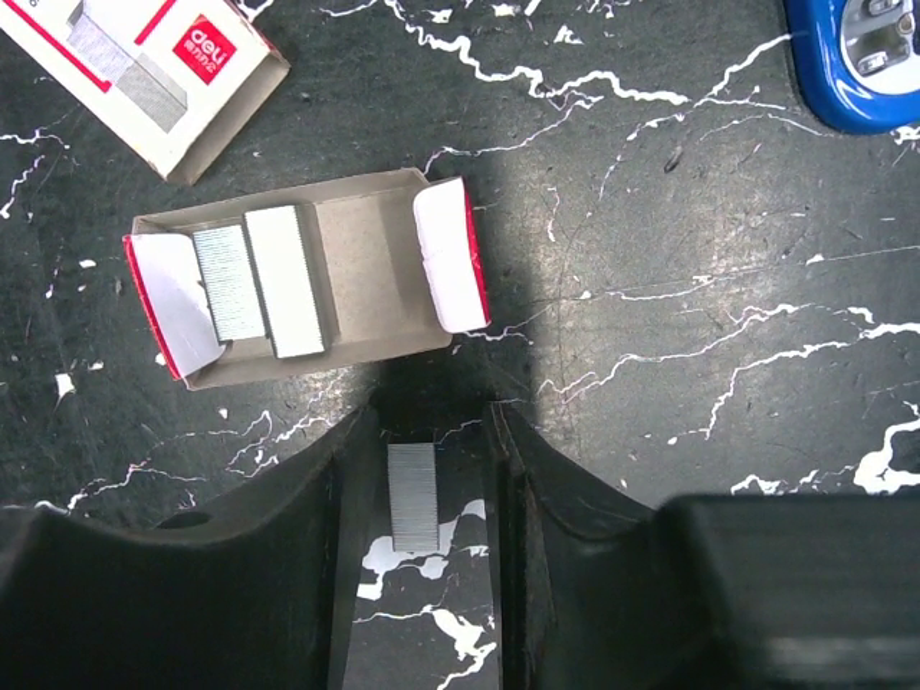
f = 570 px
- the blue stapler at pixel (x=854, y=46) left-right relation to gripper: right
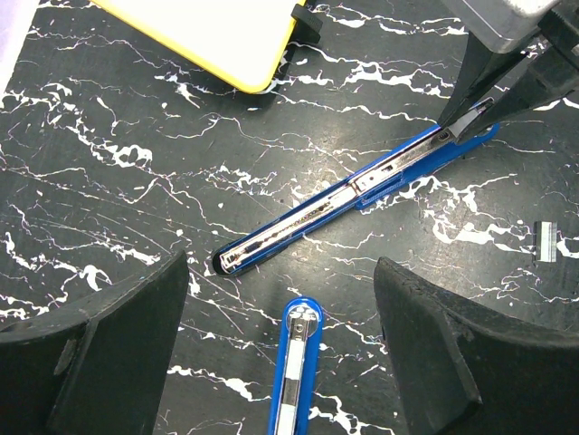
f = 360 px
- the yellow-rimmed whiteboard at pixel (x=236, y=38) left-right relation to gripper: left
